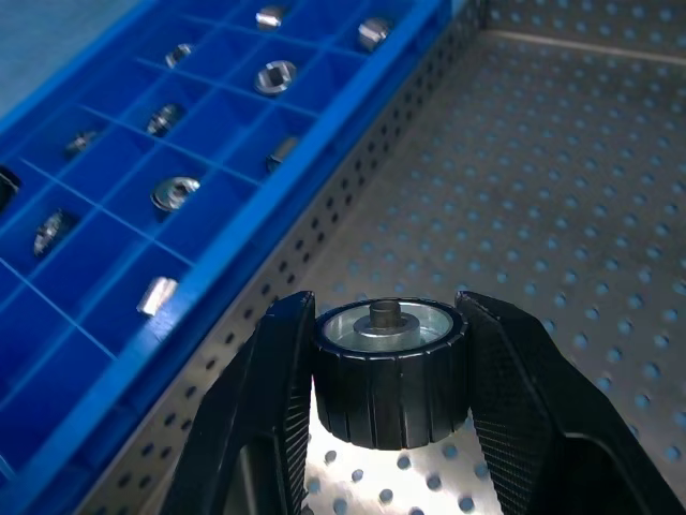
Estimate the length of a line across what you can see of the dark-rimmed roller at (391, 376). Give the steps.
Actual span ≈ 3.2 cm
Edge pixels: (391, 298), (391, 450)
Span in pixels = 450 − 298 = 152 px
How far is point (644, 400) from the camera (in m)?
0.21
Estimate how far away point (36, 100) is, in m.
0.32
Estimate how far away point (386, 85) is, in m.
0.28
